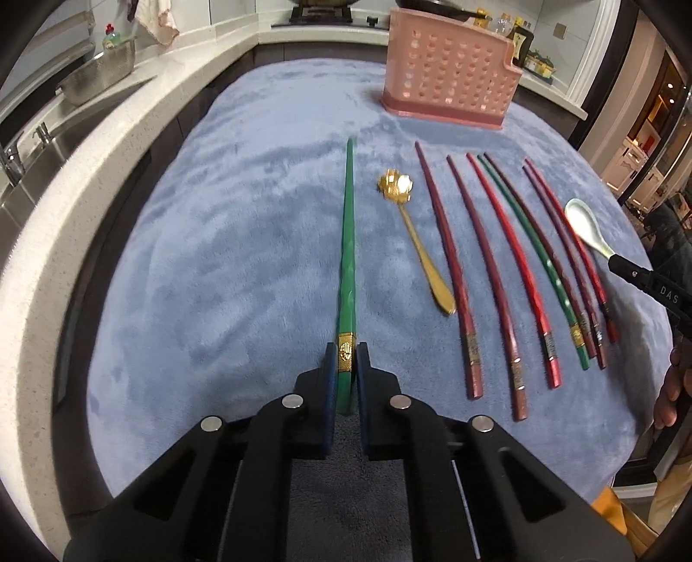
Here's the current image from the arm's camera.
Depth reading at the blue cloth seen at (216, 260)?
Relative to the camera, the blue cloth seen at (216, 260) sits at a depth of 0.156 meters.
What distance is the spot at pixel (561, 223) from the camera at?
The spot at pixel (561, 223) lies at roughly 0.211 meters from the camera.
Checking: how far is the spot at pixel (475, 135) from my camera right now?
The spot at pixel (475, 135) sits 0.281 meters from the camera.
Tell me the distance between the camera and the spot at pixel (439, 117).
The spot at pixel (439, 117) is at a depth of 0.290 meters.
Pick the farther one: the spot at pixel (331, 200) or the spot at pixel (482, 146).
Between the spot at pixel (331, 200) and the spot at pixel (482, 146), the object deeper in the scene is the spot at pixel (482, 146).
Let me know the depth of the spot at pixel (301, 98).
The depth of the spot at pixel (301, 98) is 0.297 meters.
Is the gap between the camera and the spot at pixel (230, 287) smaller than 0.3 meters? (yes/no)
Yes
